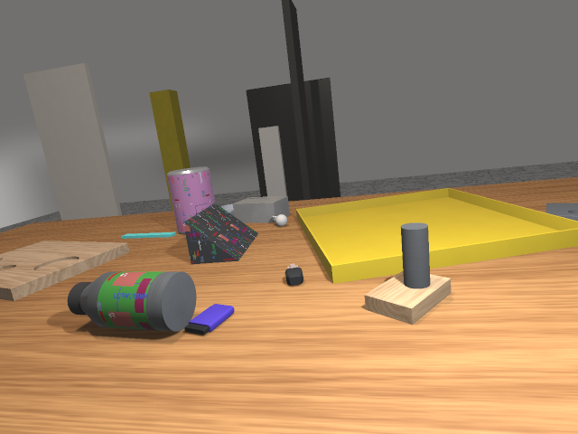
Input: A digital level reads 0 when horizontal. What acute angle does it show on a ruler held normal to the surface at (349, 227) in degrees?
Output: About 90°
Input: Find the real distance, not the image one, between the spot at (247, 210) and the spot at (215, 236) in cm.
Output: About 19 centimeters
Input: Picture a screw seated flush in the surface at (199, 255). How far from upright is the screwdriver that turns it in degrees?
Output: About 90°
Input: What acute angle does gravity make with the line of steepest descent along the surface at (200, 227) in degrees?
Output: About 49°
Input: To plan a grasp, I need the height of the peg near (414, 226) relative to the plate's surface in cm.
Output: About 5 centimeters
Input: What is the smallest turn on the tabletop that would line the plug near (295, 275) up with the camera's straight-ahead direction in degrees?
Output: About 1°
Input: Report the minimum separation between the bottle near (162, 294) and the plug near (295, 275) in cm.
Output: About 9 centimeters
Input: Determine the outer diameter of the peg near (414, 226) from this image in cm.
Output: About 2 centimeters
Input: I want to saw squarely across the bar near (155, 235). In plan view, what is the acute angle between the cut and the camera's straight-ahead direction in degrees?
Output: About 17°
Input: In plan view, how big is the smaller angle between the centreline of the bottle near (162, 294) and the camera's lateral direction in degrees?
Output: About 17°
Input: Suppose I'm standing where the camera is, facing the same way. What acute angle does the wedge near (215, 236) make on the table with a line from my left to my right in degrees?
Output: About 83°
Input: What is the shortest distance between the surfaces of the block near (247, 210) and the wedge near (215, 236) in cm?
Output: About 7 centimeters
